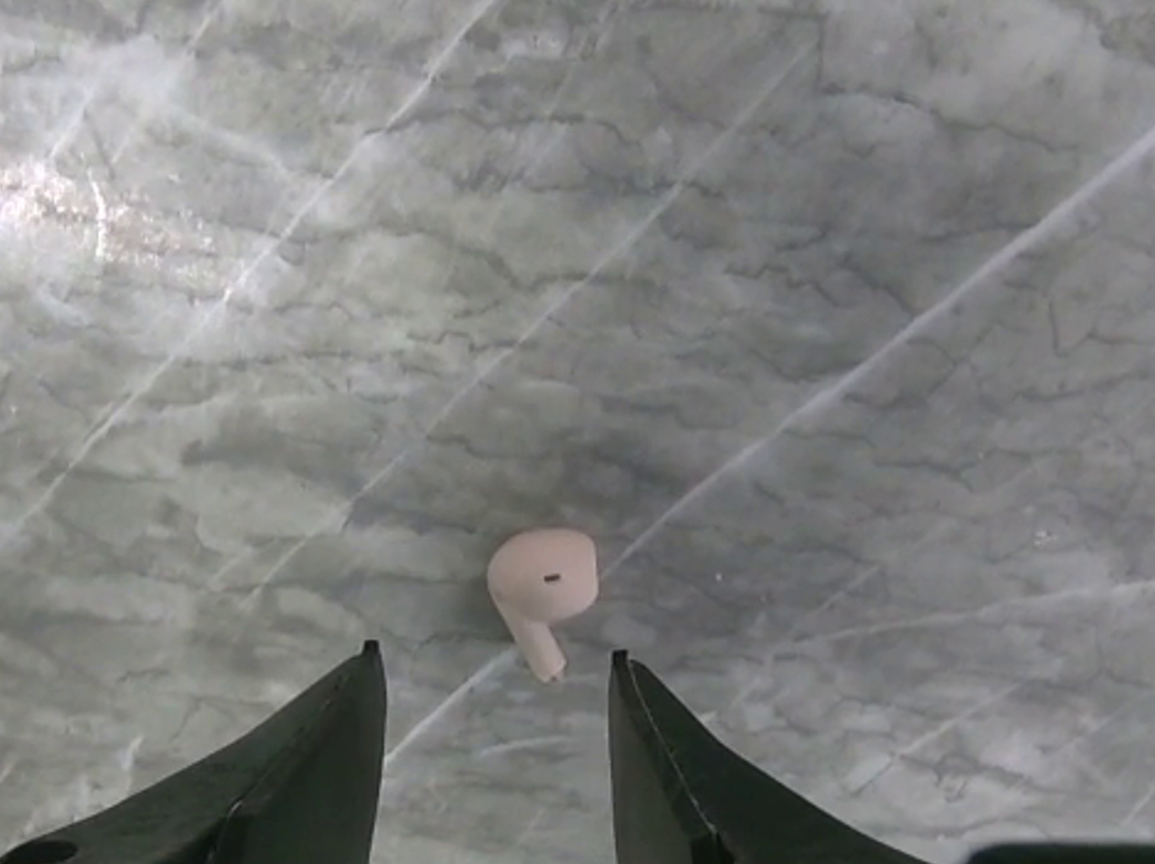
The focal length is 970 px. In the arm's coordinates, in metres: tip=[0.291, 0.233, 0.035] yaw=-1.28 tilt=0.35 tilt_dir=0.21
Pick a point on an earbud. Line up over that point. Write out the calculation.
Earbud: at (543, 577)
Where the gripper would land: (492, 612)
Offset right in the picture ~ 0.008 m
Offset up in the picture ~ 0.009 m
Picture right, in the arm's axes = (cos(yaw), sin(yaw)) = (cos(-1.28), sin(-1.28)) = (0.287, -0.958)
Picture up, in the arm's axes = (-sin(yaw), cos(yaw)) = (0.958, 0.287)
Move = offset right * picture right + offset up * picture up = 0.008 * (0.287, -0.958) + 0.009 * (0.958, 0.287) = (0.011, -0.005) m
New position = tip + move = (0.291, 0.233) + (0.011, -0.005) = (0.302, 0.228) m
Length of the move = sqrt(0.011**2 + (-0.005)**2) = 0.012 m
Lined up before moving (within 0.02 m)? 0.012 < 0.02, so yes
